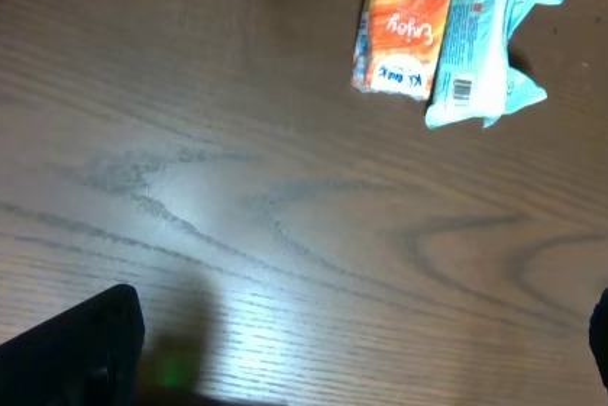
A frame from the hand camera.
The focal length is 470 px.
Viewed through the wrist-mounted camera, the orange box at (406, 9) is displaced vertically from the gripper's boresight by 1.9 centimeters up.
Measured at the fingertips, my distance to the teal packet is 24.3 centimeters.
The forward distance from the fingertips along the tool axis to the orange box is 23.4 centimeters.
